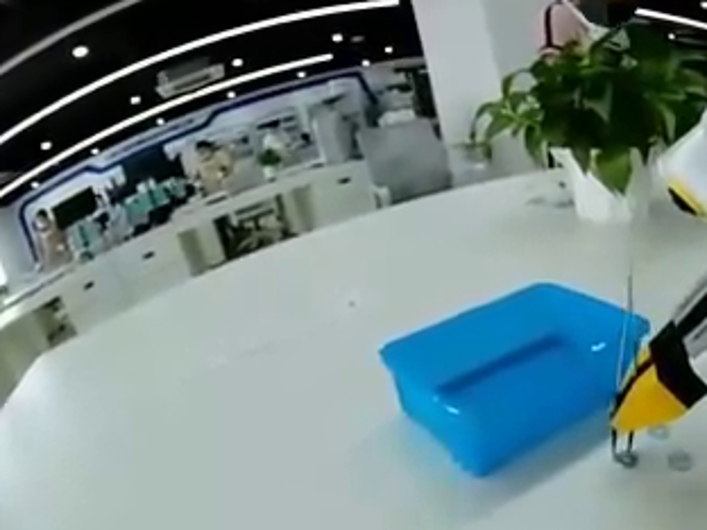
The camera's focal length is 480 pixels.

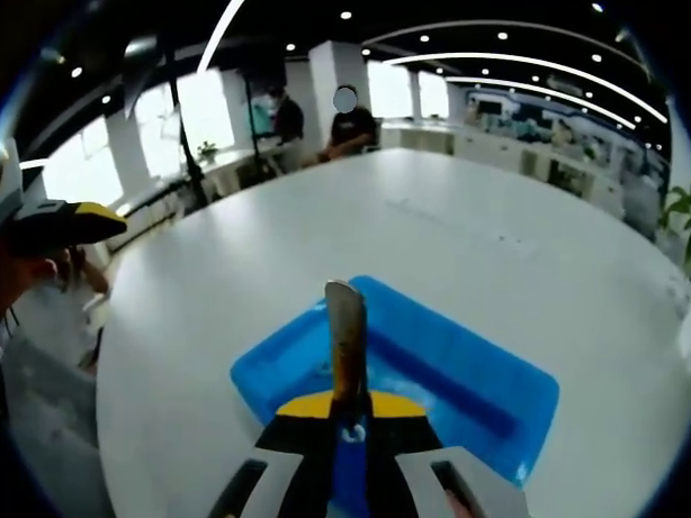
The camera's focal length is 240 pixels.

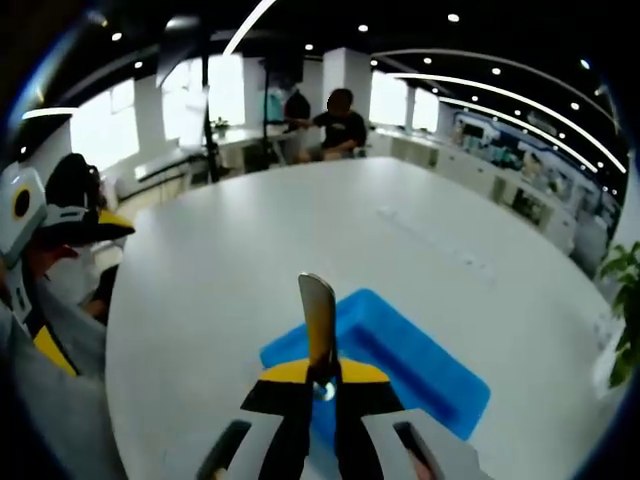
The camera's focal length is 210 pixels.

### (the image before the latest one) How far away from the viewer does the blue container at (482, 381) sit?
About 5.1 inches.

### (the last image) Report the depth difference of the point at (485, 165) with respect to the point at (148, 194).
About -35.3 inches.

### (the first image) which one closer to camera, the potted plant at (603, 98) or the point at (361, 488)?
The point at (361, 488).

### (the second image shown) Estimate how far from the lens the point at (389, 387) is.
About 6.2 inches.

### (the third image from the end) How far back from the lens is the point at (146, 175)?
About 192.7 inches.

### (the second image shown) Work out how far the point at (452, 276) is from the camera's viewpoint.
About 10.1 inches.

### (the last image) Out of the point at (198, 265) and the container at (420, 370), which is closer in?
The container at (420, 370).

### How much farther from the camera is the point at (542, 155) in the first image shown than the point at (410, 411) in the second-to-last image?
26.6 inches.

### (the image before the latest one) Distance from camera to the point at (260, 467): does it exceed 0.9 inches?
Yes.

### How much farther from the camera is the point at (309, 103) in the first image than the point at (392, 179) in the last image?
184.2 inches.

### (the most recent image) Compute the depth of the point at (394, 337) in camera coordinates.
About 7.5 inches.

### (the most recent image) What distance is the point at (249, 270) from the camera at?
About 11.9 inches.

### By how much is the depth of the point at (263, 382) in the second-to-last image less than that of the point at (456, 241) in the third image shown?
10.3 inches.

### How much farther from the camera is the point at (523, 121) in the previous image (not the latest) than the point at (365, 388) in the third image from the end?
102.1 inches.

